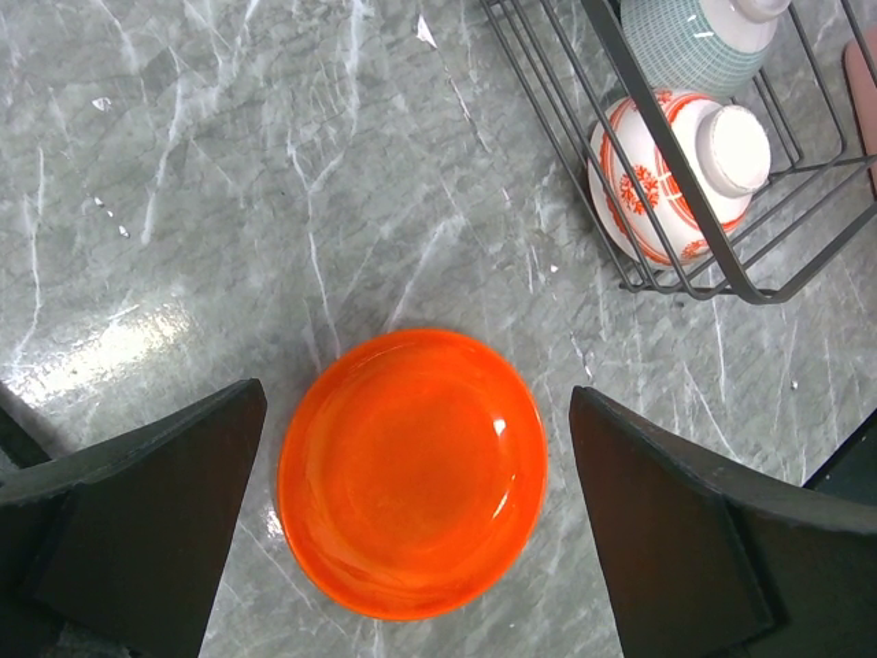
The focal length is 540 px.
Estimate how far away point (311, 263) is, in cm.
28.2
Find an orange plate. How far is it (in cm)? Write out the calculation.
Location: (415, 459)
Endpoints: (373, 616), (451, 332)
Size in pixels = sqrt((451 - 373)^2 + (616 - 332)^2) = 295 px
Real size: about 15.0 cm
Distance from the camera = focal length * real size / size in pixels = 540 * 15.0 / 295 = 27.5 cm
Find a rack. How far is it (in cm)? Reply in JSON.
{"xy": [546, 61], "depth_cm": 29.5}
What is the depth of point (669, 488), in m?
0.086
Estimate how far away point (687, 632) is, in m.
0.081
